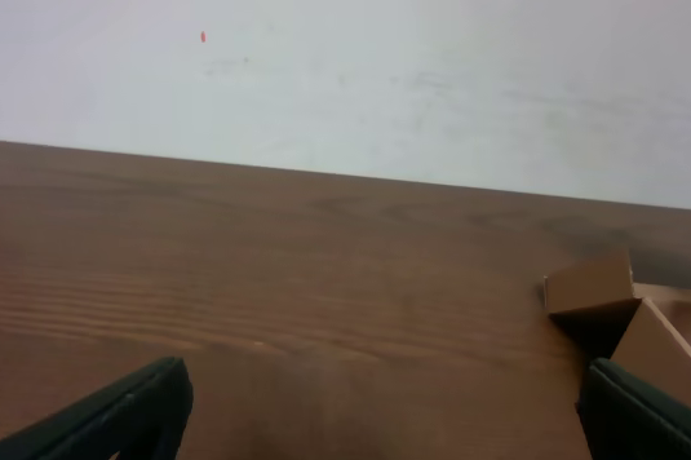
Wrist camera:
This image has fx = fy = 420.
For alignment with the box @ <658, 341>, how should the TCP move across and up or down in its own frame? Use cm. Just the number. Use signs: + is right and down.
(+15.6, +8.6)

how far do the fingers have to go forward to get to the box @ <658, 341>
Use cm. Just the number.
11.3

